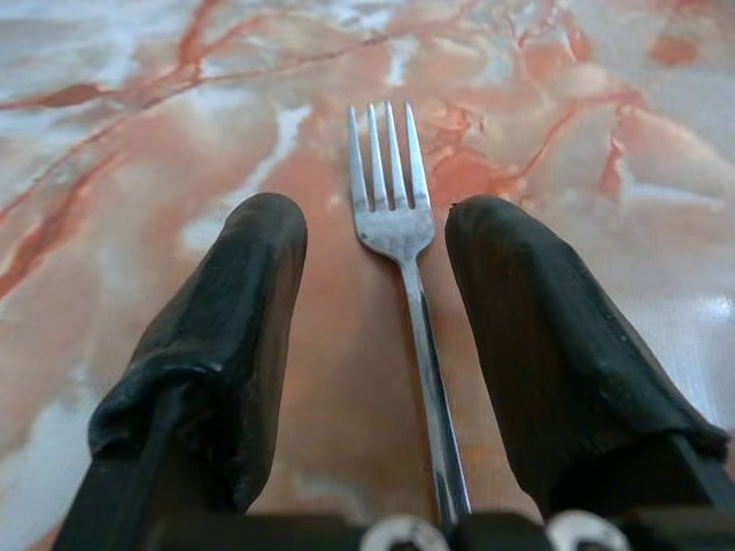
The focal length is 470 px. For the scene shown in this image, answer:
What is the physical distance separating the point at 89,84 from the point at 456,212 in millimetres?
160

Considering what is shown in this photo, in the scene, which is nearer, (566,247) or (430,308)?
(566,247)

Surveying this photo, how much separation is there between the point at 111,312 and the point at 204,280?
2.70 inches

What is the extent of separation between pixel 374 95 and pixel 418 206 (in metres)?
0.06

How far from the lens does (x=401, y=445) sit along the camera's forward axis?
0.10m

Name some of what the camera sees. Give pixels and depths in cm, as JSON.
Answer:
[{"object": "fork", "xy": [396, 232], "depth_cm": 13.0}]

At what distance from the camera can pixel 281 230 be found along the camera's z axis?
0.10 metres

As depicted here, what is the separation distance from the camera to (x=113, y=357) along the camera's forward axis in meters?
0.11

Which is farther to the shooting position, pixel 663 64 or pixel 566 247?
pixel 663 64

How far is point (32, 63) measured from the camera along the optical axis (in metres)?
0.19

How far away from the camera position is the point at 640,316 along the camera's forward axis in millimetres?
114

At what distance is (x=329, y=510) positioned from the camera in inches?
3.56

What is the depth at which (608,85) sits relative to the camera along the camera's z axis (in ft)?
0.57

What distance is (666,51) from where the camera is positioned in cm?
18.8

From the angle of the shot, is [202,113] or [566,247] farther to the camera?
[202,113]

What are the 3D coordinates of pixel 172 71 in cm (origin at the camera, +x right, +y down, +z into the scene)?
(-7.7, -8.1, 18.6)

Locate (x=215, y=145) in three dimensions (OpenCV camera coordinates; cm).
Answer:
(-5.1, -4.3, 15.8)

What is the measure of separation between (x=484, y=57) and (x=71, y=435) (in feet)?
0.62
